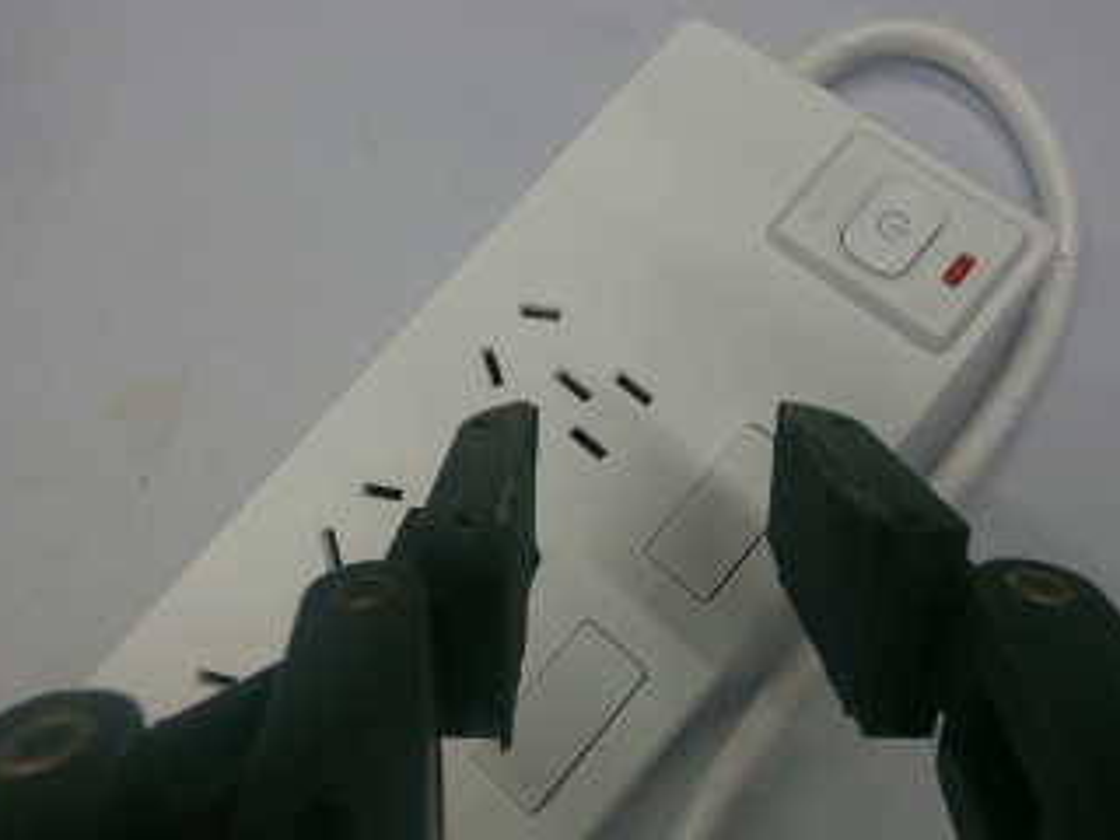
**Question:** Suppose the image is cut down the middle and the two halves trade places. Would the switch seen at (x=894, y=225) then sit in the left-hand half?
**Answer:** yes

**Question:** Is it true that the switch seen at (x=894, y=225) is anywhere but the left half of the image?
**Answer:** yes

